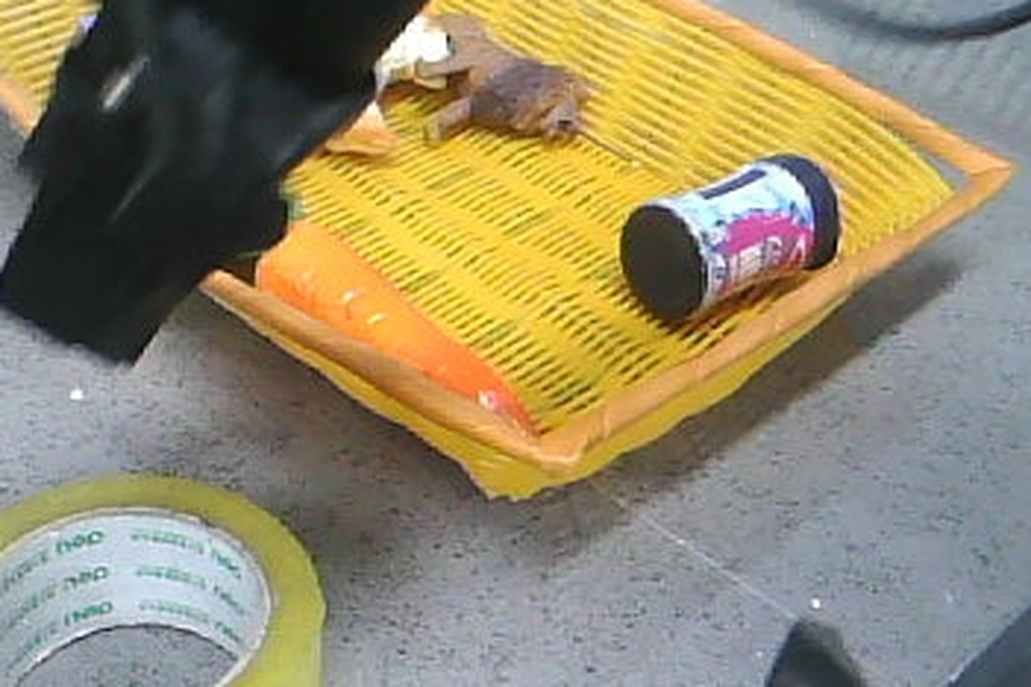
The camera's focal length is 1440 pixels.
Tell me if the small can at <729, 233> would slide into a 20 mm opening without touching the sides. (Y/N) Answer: N
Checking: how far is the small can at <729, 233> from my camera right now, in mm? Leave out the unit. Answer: 546
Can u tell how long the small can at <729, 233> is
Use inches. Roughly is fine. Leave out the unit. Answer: 3
